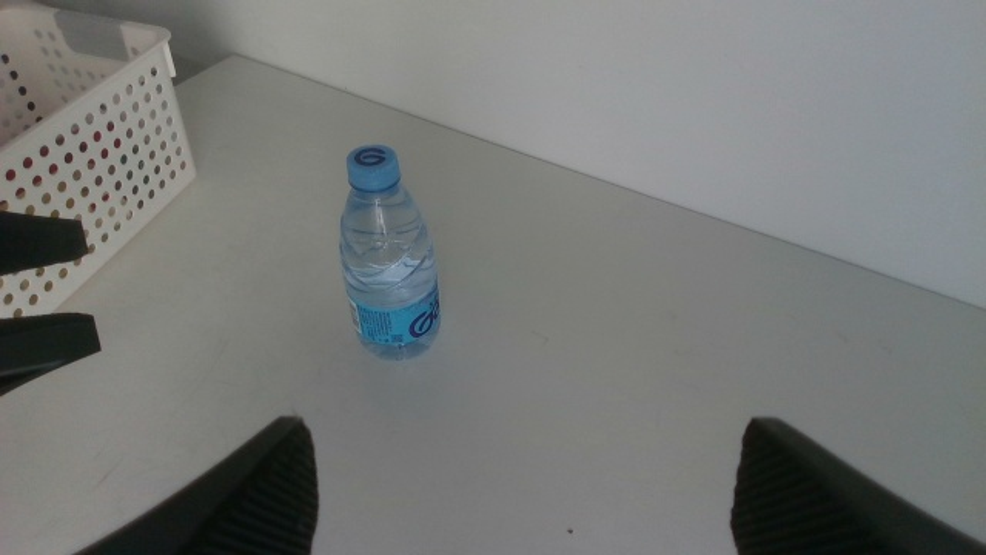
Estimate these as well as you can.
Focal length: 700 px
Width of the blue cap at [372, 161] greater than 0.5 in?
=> Yes
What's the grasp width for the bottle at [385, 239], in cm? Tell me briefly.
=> The bottle at [385, 239] is roughly 6.2 cm across.
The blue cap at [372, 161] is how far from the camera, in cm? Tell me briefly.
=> The camera sees the blue cap at [372, 161] at a depth of 43.2 cm.
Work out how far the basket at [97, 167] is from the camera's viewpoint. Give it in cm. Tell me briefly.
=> From where the picture was taken, the basket at [97, 167] is about 55.8 cm away.
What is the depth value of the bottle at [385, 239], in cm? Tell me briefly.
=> From the viewpoint of this photo, the bottle at [385, 239] is 44.9 cm away.
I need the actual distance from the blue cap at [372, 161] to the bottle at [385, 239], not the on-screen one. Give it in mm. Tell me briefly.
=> The Euclidean distance from the blue cap at [372, 161] to the bottle at [385, 239] measures 51 mm.
